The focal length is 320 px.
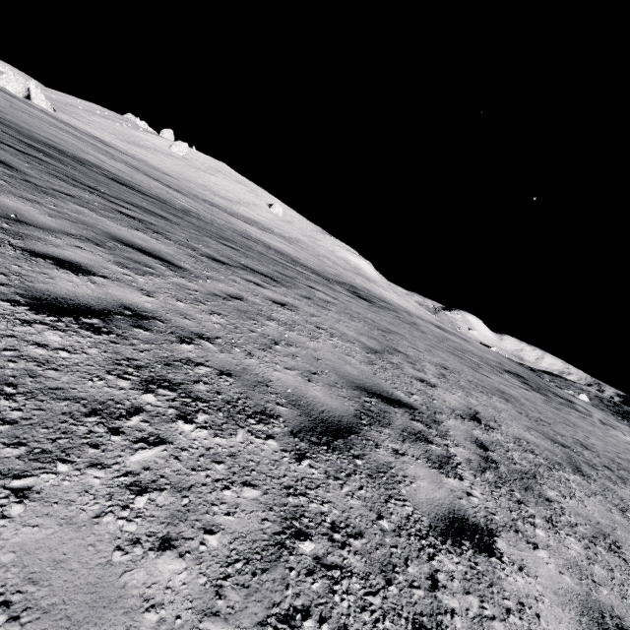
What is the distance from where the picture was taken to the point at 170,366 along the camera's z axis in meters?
2.31

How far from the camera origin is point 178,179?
50.7 m

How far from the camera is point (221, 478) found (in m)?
1.59

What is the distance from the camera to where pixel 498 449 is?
4418mm

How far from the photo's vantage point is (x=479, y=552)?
2.06 metres

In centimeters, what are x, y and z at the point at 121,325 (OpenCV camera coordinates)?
(-154, 8, 251)

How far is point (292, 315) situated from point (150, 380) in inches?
155

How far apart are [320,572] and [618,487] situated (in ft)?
24.8

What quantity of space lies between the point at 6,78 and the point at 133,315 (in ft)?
202

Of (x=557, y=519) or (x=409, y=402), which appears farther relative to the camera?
(x=409, y=402)

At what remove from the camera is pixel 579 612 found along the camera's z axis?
2.00m

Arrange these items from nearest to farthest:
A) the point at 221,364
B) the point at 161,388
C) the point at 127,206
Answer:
the point at 161,388
the point at 221,364
the point at 127,206

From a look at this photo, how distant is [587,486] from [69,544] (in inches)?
260

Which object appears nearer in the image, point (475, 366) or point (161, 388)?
point (161, 388)

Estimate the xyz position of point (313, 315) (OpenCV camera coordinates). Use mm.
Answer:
(-32, 11, 6914)

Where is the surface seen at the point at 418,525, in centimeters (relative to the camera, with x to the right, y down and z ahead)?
(67, 135, 202)

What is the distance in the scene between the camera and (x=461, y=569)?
1835 mm

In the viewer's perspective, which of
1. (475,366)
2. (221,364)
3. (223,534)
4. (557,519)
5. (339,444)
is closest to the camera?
(223,534)

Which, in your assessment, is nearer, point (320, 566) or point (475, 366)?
point (320, 566)

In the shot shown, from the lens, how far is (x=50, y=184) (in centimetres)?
612

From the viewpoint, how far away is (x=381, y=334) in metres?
9.49

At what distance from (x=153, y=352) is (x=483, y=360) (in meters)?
25.5

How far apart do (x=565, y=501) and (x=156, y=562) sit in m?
4.66
